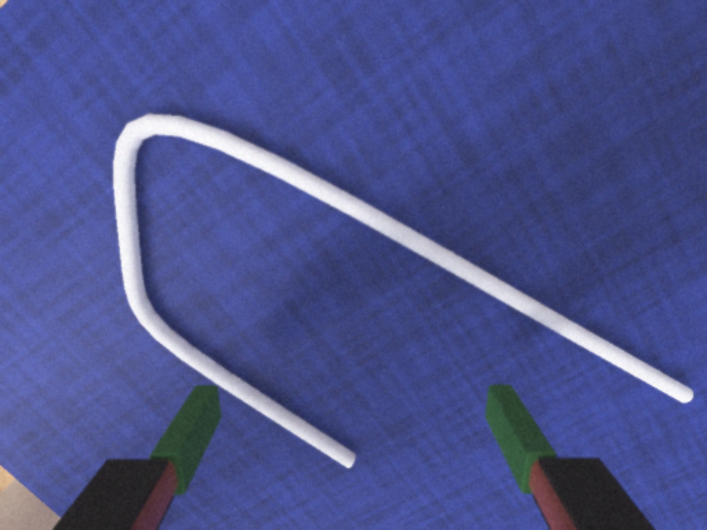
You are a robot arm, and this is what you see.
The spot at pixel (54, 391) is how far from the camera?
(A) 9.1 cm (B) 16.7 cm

B

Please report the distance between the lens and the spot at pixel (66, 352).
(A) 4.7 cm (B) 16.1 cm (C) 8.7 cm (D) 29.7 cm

B

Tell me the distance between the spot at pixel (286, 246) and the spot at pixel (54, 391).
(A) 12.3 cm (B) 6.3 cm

A

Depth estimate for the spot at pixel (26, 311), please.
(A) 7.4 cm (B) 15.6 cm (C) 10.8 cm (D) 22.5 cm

B

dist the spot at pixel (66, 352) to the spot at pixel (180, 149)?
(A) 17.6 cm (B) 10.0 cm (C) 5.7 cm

B

